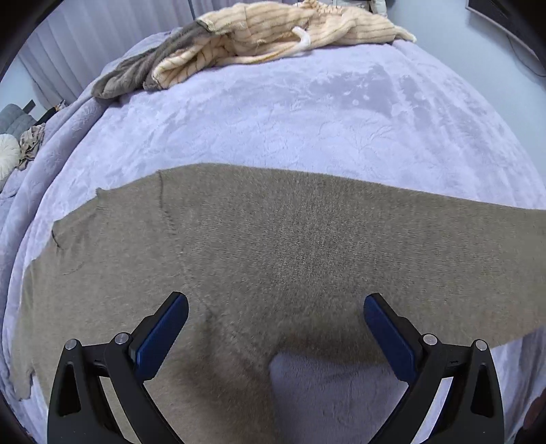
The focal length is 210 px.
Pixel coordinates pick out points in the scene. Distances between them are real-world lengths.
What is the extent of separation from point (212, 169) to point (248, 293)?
0.371 ft

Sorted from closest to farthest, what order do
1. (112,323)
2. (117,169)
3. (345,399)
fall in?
(345,399) < (112,323) < (117,169)

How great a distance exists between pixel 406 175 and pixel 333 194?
0.079 meters

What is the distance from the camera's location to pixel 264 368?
0.115 m

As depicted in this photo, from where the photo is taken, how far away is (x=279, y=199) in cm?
16.3

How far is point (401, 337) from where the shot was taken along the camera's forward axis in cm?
6.5

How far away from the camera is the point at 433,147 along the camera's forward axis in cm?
16.9

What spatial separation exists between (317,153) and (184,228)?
133 mm

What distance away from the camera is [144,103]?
0.905 ft

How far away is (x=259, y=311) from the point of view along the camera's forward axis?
0.129 meters

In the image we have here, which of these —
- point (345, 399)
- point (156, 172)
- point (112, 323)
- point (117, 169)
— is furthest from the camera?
point (117, 169)

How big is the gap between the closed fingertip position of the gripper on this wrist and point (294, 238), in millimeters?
39

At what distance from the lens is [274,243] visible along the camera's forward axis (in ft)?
0.489

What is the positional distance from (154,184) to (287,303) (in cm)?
16.7

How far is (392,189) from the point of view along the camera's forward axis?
158 millimetres

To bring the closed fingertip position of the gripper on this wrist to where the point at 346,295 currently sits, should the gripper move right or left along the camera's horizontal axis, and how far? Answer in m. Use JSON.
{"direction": "right", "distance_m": 0.047}

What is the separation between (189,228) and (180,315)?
3.31 inches

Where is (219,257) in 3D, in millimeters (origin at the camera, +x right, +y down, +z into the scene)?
(-40, 17, 148)

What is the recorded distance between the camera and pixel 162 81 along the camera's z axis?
10.43 inches

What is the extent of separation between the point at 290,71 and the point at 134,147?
237 mm

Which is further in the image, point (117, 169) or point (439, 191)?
point (117, 169)

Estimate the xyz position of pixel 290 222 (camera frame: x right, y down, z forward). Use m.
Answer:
(0.012, -0.008, 0.155)

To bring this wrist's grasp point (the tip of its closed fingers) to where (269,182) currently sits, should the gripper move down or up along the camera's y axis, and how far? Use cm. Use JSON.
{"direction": "up", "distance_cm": 7.7}

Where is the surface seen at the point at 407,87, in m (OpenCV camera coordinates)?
(0.198, -0.218, 0.211)

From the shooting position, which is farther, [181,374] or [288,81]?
[288,81]

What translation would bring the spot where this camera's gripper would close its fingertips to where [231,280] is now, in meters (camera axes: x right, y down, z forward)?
(-0.029, -0.002, 0.009)
